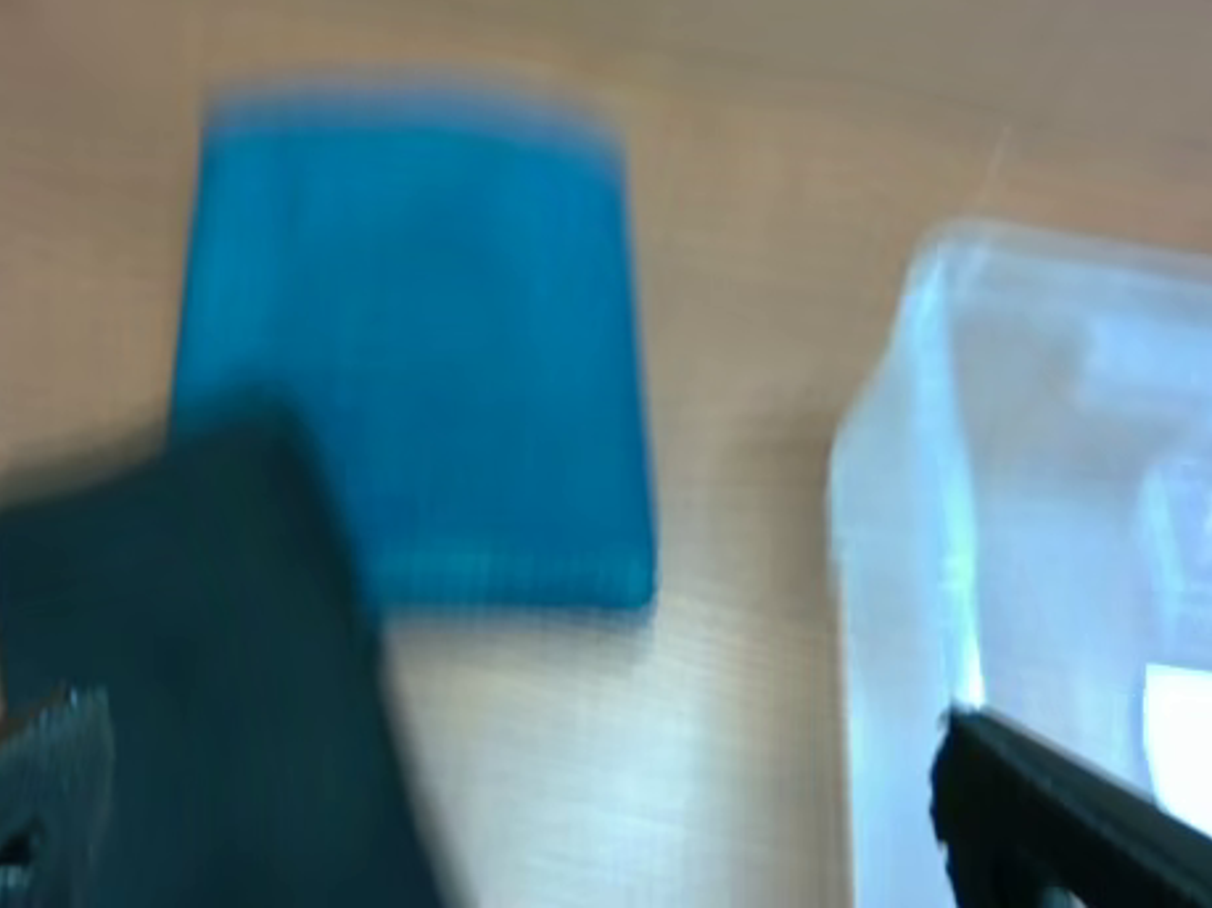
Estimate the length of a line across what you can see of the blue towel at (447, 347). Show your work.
Physical span ≈ 21.8 cm
Edge pixels: (180, 347), (635, 347)
Span in pixels = 635 - 180 = 455 px
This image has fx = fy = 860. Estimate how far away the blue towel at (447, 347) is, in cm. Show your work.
Depth = focal length × physical span / span in pixels = 860 × 21.8 / 455 = 41.2 cm
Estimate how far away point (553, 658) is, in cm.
39.4
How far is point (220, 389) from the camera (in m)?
0.39
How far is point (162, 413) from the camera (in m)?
0.44
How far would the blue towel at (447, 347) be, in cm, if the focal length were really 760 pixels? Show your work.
Depth = focal length × physical span / span in pixels = 760 × 21.8 / 455 = 36.4 cm
